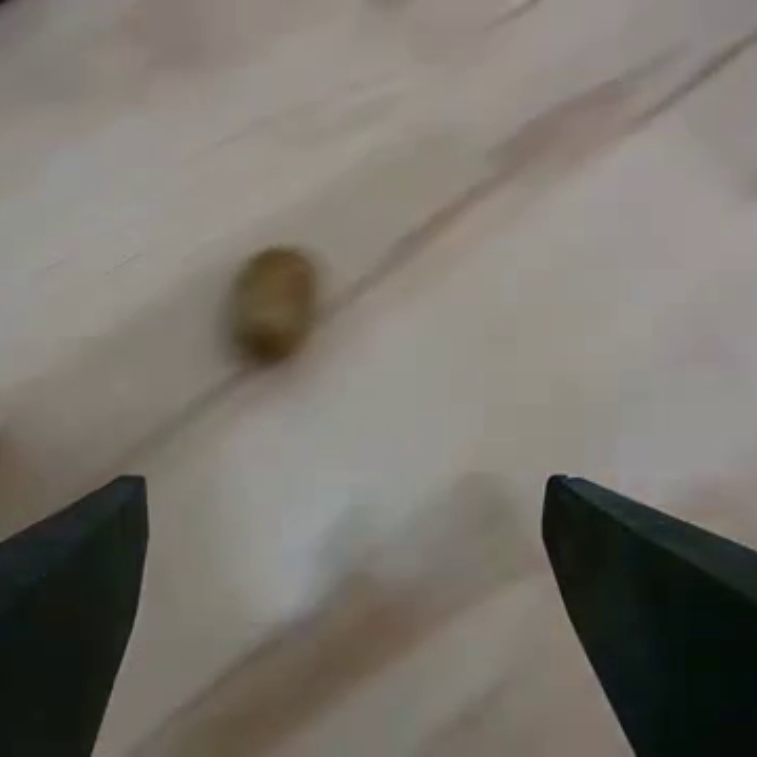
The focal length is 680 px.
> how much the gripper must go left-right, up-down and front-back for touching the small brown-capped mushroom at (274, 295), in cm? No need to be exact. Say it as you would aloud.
One centimetre left, two centimetres up and seven centimetres forward
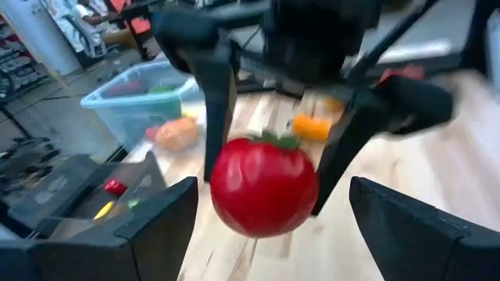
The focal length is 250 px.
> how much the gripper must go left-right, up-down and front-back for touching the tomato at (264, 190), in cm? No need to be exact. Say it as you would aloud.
Zero centimetres left, one centimetre down and two centimetres forward
